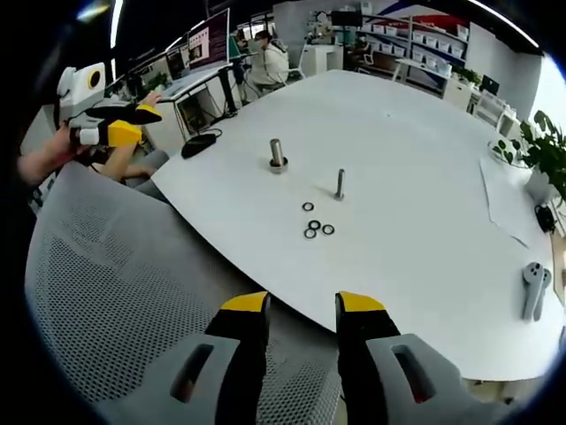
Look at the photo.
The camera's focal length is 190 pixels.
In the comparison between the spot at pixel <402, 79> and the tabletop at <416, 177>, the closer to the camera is the tabletop at <416, 177>.
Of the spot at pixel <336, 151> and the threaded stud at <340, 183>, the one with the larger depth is the spot at pixel <336, 151>.
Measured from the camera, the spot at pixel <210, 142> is 46 cm away.
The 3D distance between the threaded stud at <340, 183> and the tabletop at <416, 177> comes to 18 cm.
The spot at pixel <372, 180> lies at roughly 32 cm from the camera.
